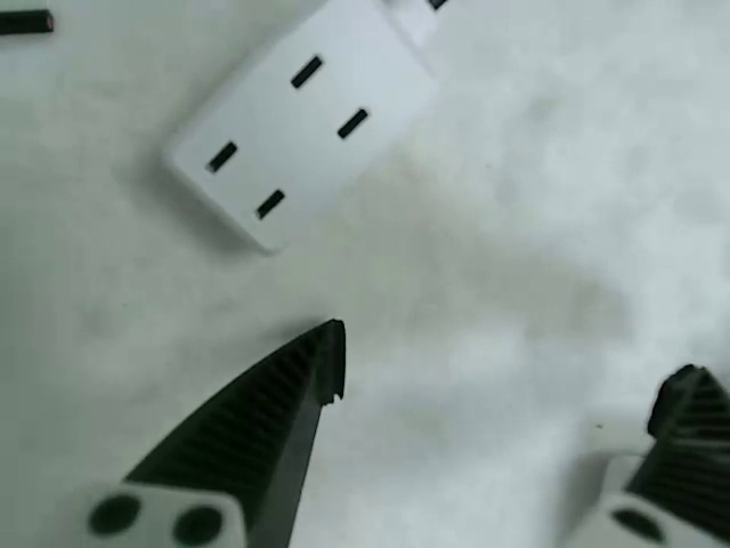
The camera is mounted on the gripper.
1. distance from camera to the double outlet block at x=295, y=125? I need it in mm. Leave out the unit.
111
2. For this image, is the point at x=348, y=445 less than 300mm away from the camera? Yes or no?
Yes.
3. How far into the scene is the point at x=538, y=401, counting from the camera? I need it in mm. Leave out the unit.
129
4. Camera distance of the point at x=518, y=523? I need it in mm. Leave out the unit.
134
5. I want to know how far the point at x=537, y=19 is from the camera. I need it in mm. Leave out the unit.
114
